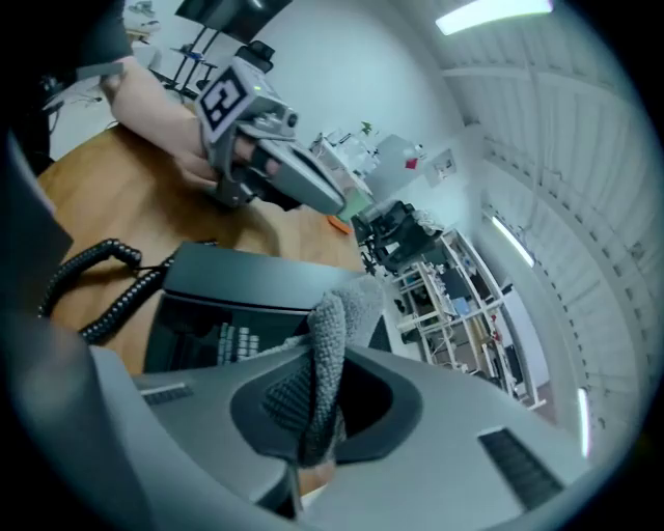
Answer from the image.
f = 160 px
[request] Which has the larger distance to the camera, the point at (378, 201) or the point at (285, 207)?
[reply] the point at (378, 201)
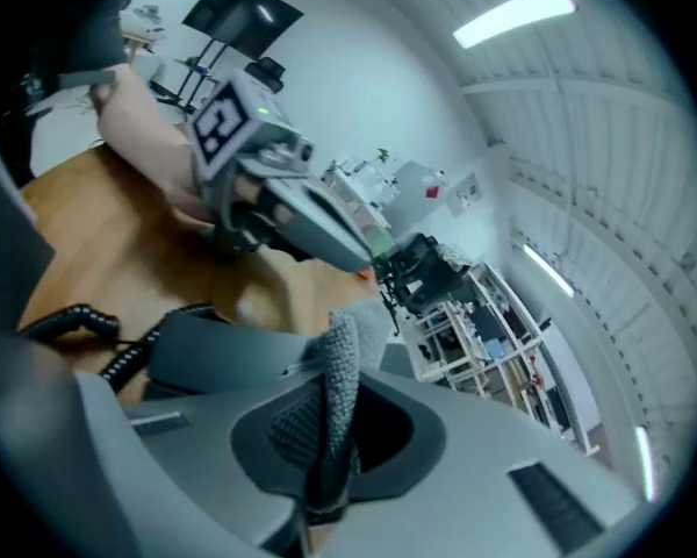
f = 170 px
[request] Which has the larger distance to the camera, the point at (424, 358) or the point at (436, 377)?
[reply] the point at (424, 358)
